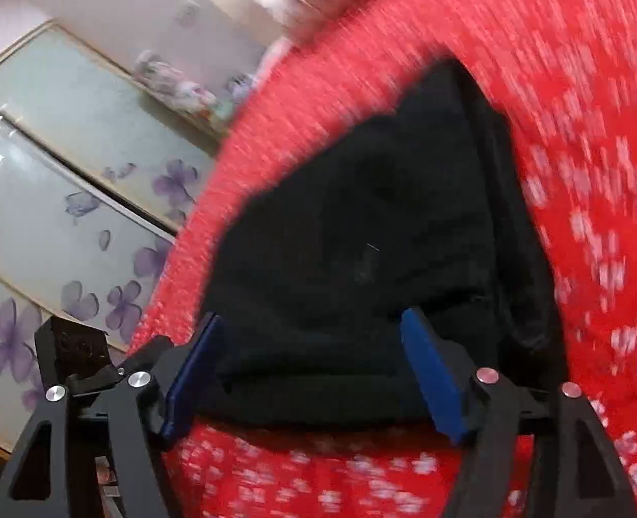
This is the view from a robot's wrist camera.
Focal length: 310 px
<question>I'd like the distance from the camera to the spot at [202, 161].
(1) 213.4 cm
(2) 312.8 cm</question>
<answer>(1)</answer>
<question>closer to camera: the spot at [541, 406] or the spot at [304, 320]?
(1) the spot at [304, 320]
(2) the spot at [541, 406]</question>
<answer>(2)</answer>
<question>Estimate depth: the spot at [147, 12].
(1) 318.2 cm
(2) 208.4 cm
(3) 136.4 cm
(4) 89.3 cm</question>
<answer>(3)</answer>
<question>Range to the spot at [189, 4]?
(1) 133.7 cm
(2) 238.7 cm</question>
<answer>(1)</answer>
